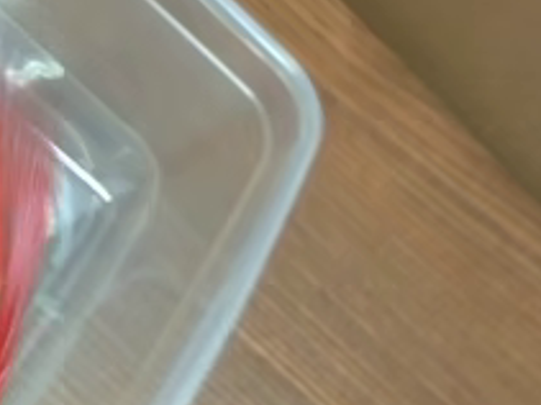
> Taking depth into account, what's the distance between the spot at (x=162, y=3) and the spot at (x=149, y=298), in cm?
12.1
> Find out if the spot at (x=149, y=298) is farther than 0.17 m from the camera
yes
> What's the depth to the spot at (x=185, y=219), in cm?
30.3
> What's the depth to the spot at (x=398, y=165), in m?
0.406
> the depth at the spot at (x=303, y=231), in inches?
14.3
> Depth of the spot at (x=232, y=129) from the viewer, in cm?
24.8
